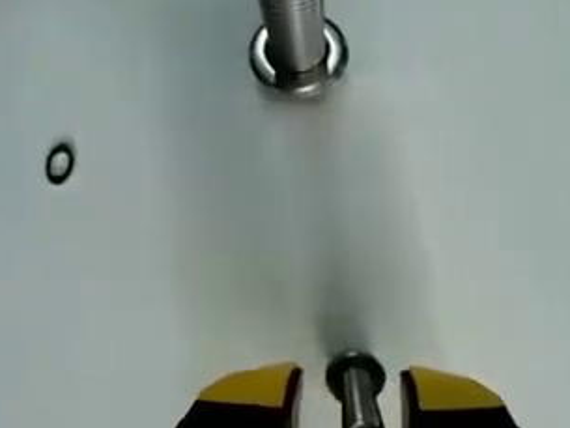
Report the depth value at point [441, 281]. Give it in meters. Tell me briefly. 0.136 m or so.
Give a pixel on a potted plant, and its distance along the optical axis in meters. This photo doesn't show any potted plant.
